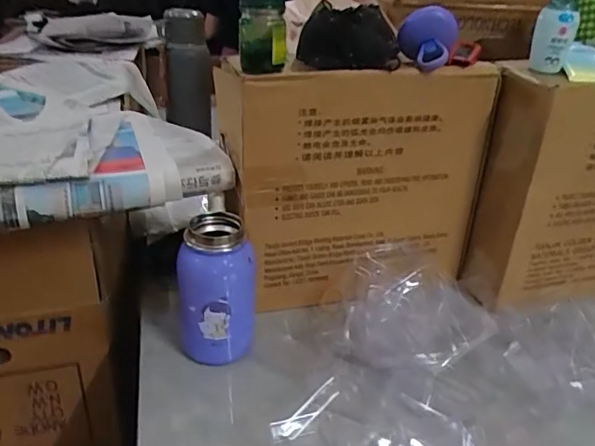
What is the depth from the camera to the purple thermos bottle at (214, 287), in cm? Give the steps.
Edges: (215, 212), (214, 365)
Actual span across the view ~ 14.8 cm
Span in pixels = sqrt((215 - 214)**2 + (365 - 212)**2) = 153 px
Focal length ~ 520 px
Distance from the camera = focal length * actual span / span in pixels = 520 * 14.8 / 153 = 50.3 cm
